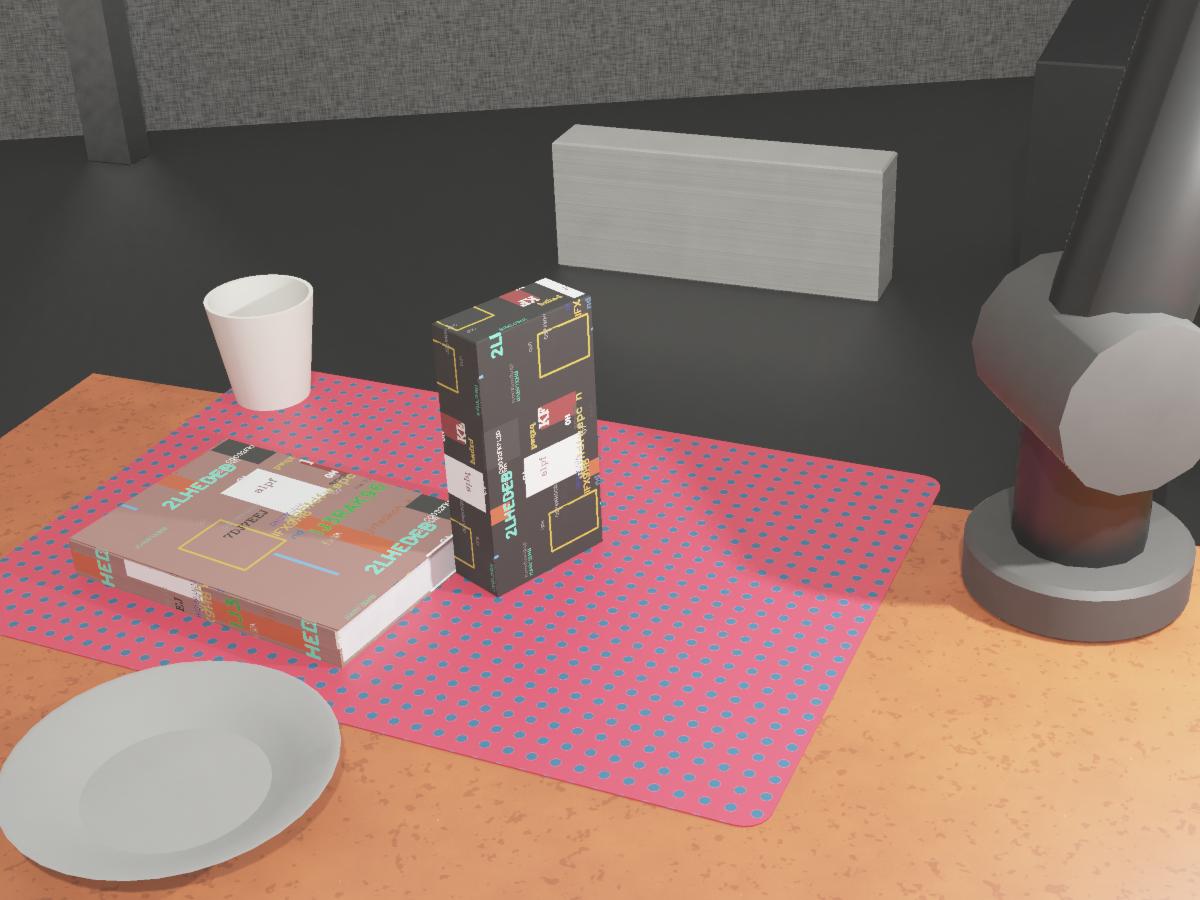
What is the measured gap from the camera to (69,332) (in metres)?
3.318

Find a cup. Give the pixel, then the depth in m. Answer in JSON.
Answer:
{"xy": [265, 341], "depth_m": 1.212}

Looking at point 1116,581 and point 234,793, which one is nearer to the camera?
point 234,793

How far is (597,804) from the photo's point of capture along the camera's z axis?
2.801ft

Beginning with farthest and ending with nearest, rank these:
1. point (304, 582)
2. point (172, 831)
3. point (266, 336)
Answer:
point (266, 336)
point (304, 582)
point (172, 831)

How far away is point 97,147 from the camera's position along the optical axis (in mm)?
4190

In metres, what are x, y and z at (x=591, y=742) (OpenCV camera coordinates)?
(-0.004, 0.154, 0.895)

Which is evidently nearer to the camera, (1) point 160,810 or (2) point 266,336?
(1) point 160,810

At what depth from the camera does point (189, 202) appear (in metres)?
3.934

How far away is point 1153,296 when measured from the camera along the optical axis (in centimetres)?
88.3

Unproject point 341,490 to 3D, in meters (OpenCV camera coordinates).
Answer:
(-0.166, 0.026, 1.088)

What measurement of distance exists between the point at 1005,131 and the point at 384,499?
3.354 m

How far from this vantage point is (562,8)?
4.340 m

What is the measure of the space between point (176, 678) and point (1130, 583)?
53.1 cm

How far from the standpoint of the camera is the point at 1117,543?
3.129 feet

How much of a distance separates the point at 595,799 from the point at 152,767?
23.4 cm

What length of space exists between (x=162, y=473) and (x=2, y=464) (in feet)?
0.398

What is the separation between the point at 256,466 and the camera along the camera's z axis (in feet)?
3.677

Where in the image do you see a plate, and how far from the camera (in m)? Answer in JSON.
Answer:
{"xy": [168, 770], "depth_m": 0.885}
